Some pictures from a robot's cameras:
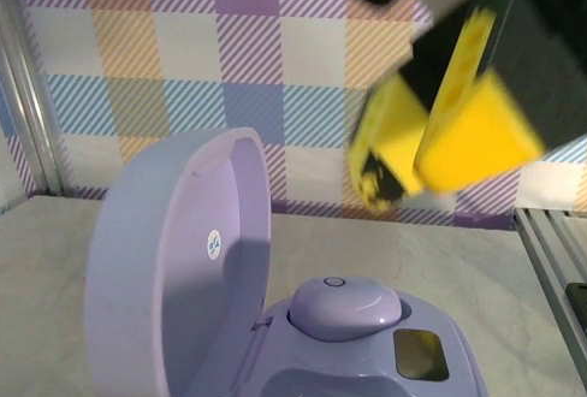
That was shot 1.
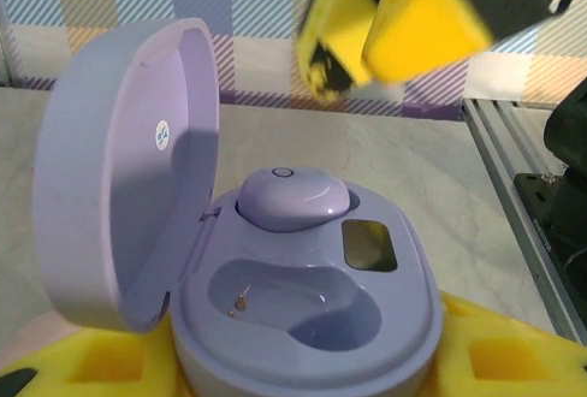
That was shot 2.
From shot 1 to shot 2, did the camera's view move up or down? down
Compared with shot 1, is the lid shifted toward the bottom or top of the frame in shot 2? top
